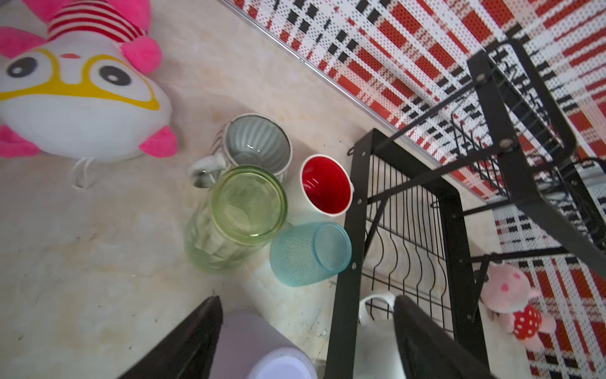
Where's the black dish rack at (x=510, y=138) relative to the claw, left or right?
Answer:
right
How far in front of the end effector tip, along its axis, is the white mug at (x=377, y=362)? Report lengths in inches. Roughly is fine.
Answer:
2 inches
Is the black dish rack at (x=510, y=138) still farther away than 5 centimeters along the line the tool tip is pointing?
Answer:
yes
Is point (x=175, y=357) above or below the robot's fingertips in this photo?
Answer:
below
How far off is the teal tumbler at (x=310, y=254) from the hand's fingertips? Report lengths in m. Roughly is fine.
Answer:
0.13 meters
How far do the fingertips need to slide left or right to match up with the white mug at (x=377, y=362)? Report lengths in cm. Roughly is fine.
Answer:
right by 7 centimeters
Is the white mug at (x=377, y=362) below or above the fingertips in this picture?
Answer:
below
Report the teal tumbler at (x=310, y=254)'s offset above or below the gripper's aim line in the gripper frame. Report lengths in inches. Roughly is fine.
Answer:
down by 3 inches
